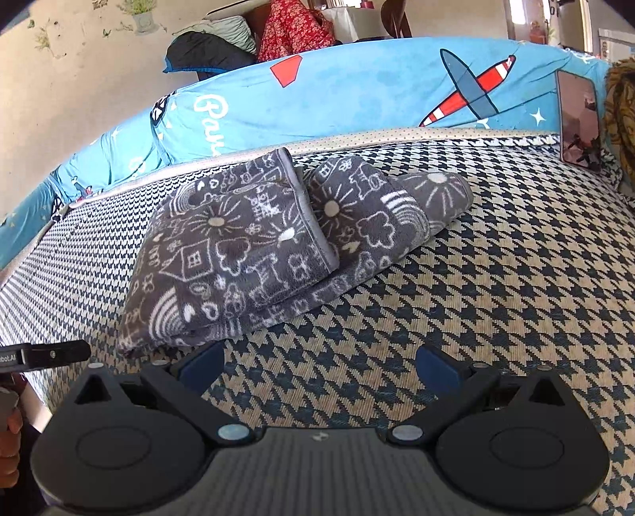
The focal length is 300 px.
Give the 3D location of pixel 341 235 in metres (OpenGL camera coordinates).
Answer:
(0.019, 0.035, -0.256)

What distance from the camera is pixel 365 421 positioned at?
16.8 centimetres

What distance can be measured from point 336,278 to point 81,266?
0.545 meters

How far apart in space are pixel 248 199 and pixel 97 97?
169.1cm

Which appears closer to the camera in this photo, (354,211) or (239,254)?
(239,254)

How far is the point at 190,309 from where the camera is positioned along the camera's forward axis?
0.210 metres

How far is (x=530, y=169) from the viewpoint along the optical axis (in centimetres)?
29.5

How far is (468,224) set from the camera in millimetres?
257

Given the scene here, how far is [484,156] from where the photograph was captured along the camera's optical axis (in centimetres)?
33.8

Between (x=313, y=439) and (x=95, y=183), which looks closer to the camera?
(x=313, y=439)

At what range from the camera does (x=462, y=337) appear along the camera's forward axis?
18.7 cm

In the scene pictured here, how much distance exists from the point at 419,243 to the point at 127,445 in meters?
0.235

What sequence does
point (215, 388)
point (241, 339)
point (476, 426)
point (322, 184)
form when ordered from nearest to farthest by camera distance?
point (476, 426), point (215, 388), point (241, 339), point (322, 184)

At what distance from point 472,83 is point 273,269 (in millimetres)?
418

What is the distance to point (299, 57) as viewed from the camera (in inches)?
16.36

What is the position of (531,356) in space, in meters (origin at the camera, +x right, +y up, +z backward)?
(0.144, -0.055, -0.157)

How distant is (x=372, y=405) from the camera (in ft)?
0.571

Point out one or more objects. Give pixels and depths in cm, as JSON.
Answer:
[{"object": "houndstooth seat cushion", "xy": [496, 278], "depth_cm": 20.9}, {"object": "blue cartoon-print cover", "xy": [357, 91], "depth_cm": 41.0}]
